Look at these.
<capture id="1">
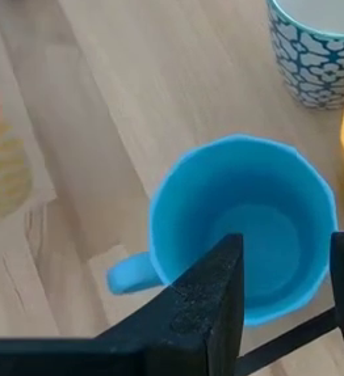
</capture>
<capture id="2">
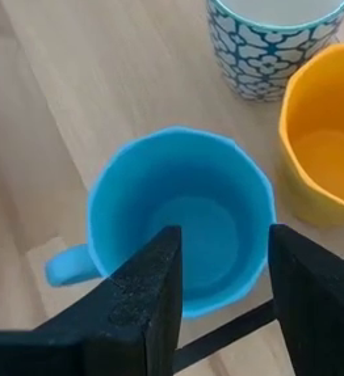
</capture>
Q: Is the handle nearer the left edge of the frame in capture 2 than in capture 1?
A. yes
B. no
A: A
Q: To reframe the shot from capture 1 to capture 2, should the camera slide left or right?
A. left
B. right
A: B
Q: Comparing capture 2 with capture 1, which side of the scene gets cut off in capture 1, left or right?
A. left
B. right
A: B
